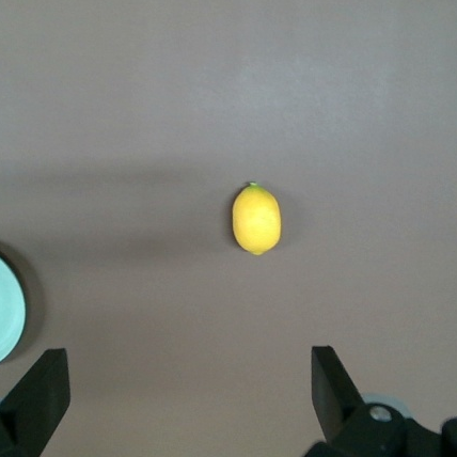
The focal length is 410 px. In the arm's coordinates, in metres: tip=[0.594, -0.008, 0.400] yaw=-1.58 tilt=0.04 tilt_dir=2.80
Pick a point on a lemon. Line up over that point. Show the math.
Lemon: at (256, 221)
Where the gripper would land: (211, 200)
Gap right in the picture ≈ 0.056 m
Gap up in the picture ≈ -0.019 m
Picture right, in the arm's axes = (cos(yaw), sin(yaw)) = (cos(-1.58), sin(-1.58)) = (-0.009, -1.000)
Picture up, in the arm's axes = (-sin(yaw), cos(yaw)) = (1.000, -0.009)
Move = gap right × picture right + gap up × picture up = 0.056 × (-0.009, -1.000) + (-0.019) × (1.000, -0.009) = (-0.020, -0.056) m
Goal = tip + move = (0.594, -0.008) + (-0.020, -0.056) = (0.574, -0.064) m
Length of the move = √((-0.020)² + (-0.056)²) = 0.059 m
Lined up to begin with (within 0.02 m)? 0.059 ≥ 0.02, so no
